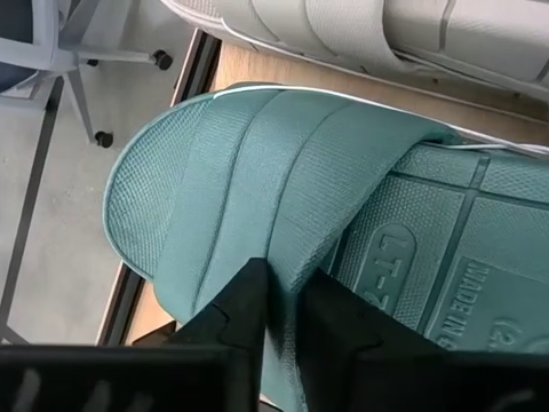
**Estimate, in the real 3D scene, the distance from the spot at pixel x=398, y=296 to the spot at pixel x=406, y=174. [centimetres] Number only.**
3.4

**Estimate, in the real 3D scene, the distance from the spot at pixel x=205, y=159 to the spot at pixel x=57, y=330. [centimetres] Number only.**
175.3

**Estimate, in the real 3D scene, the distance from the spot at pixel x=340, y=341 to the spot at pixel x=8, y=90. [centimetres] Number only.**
128.2

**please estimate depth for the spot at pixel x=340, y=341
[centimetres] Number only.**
6.3

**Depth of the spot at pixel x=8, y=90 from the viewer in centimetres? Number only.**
101.2

